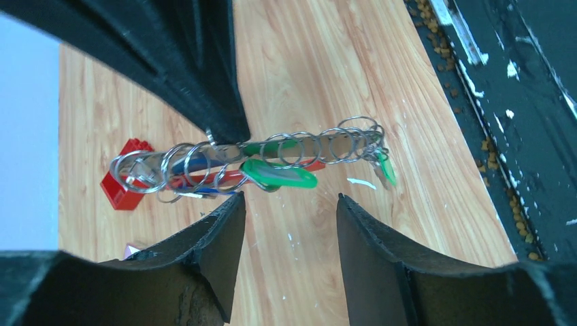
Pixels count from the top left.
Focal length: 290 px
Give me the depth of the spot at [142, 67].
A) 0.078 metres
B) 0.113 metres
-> B
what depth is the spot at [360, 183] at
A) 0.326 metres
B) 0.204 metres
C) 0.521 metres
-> A
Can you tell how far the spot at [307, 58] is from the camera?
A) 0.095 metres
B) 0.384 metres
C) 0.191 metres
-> B
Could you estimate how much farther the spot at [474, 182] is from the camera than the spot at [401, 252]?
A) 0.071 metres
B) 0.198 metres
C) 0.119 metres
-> B
